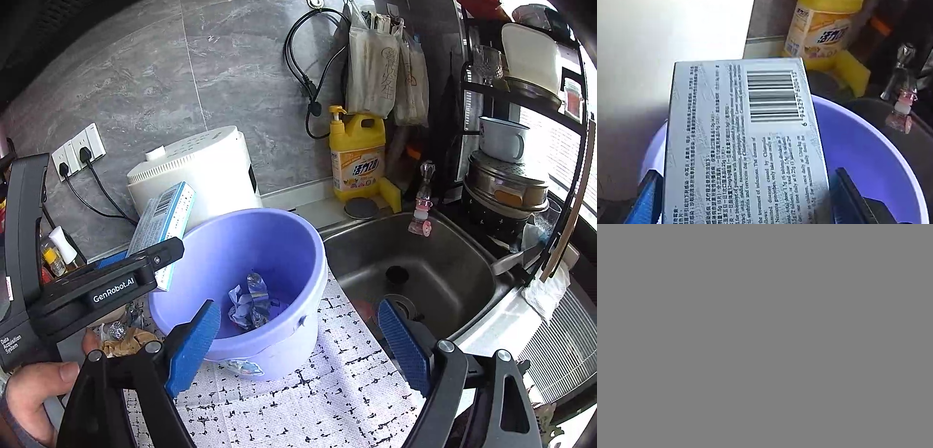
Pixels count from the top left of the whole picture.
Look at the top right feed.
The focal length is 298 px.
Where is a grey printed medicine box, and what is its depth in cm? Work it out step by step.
Pixel: (746, 174)
Opposite edges: (663, 183), (827, 174)
Apparent span = sqrt((827 - 663)^2 + (183 - 174)^2) = 164 px
Physical span: about 6.0 cm
Depth = focal length * physical span / apparent span = 298 * 6.0 / 164 = 10.9 cm
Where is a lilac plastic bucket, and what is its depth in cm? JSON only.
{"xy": [890, 155], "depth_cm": 21.3}
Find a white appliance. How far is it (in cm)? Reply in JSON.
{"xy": [634, 30], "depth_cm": 18.0}
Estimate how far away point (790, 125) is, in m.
0.113
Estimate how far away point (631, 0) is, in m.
0.167
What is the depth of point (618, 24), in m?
0.174
